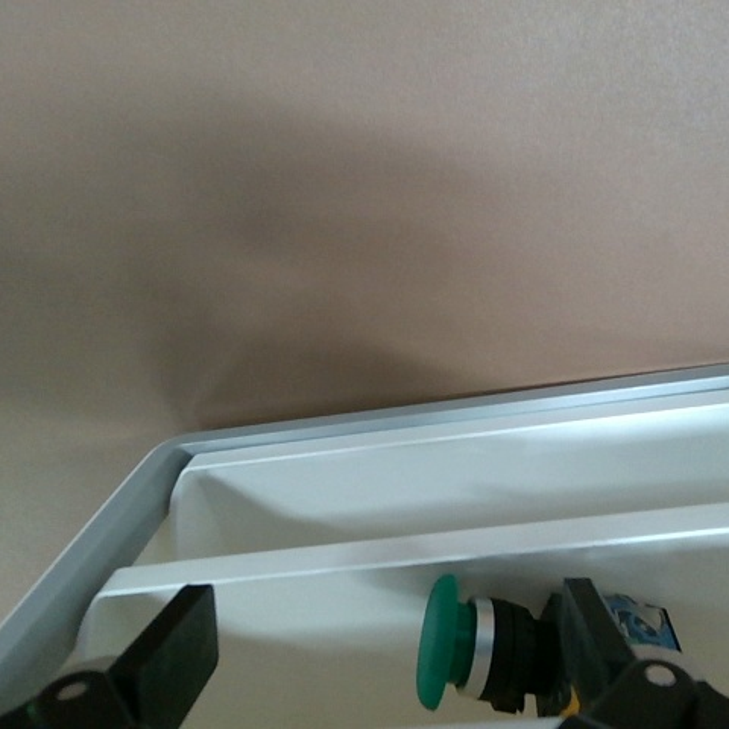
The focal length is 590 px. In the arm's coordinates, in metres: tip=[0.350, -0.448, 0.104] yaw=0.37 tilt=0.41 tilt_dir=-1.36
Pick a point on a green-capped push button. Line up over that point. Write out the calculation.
Green-capped push button: at (447, 644)
Going straight down, the gripper lands at: (419, 407)
Gap right in the image ~ 0.016 m
Gap up in the image ~ -0.018 m
Image right, in the arm's axes = (cos(yaw), sin(yaw)) = (cos(0.37), sin(0.37)) = (0.932, 0.362)
Image up, in the arm's axes = (-sin(yaw), cos(yaw)) = (-0.362, 0.932)
Move = gap right * image right + gap up * image up = 0.016 * (0.932, 0.362) + (-0.018) * (-0.362, 0.932) = (0.021, -0.011) m
Target = tip + move = (0.350, -0.448) + (0.021, -0.011) = (0.371, -0.459) m
Distance to move = sqrt(0.021**2 + (-0.011)**2) = 0.024 m
Lined up to begin with (within 0.02 m)? 0.024 >= 0.02, so no
